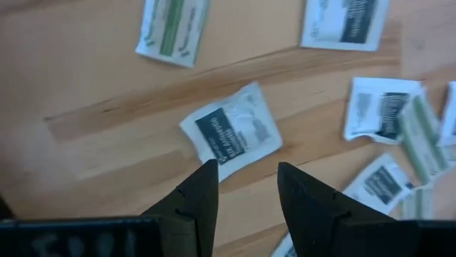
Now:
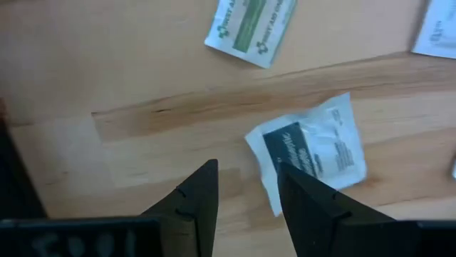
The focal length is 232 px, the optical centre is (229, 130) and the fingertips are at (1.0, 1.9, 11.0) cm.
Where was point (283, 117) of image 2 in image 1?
[208, 105]
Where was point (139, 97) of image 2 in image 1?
[86, 101]
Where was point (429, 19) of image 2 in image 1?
[308, 20]
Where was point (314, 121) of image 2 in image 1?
[234, 106]
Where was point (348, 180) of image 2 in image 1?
[269, 149]
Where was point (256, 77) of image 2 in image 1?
[182, 76]
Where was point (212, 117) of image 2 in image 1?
[151, 111]
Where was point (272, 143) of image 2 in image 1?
[203, 127]
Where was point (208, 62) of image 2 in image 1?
[140, 67]
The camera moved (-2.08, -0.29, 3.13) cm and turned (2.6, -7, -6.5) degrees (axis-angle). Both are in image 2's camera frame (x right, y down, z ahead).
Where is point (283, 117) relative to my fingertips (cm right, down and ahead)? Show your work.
Match in image 1: (208, 105)
Lens distortion: small
Without the rotation = (208, 105) rotated by (-2.6, 7, 6.5) degrees = (239, 115)
Shift in x = 239 − 283 = -44 px
Pixels from centre = 239 − 229 = 10 px
Depth = (focal length × move right − pixels from centre × move ahead) / shift = (232 × (-2.08) − 10 × 3.13) / (-44) = (-482.56 − 31.3) / (-44) = -513.86 / (-44) = 11.7 cm
Right of the camera = (x − centre x) × depth / focal length = (283 − 229) × 11.7 / 232 = 2.7 cm
Down from the camera = (y − centre y) × depth / focal length = (117 − 130) × 11.7 / 232 = -0.7 cm
Offset = (right, down, depth) − fingertips = (2.7, -0.7, 11.7) − (1.0, 1.9, 11.0) = (1.7, -2.6, 0.7) cm
Is that point where the fingertips would close? no
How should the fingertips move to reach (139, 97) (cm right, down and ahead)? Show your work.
Match in image 1: (86, 101)
Lens distortion: small, but the parallax is too slight for a reliable depth
Depth ≈ 11.5 cm
Right of the camera = (x − centre x) × depth / focal length = (139 − 229) × 11.5 / 232 = -4.5 cm
Down from the camera = (y − centre y) × depth / focal length = (97 − 130) × 11.5 / 232 = -1.6 cm
Offset = (right, down, depth) − fingertips = (-4.5, -1.6, 11.5) − (1.0, 1.9, 11.0) = (-5.5, -3.5, 0.5) cm
Is that point where the fingertips would close? no
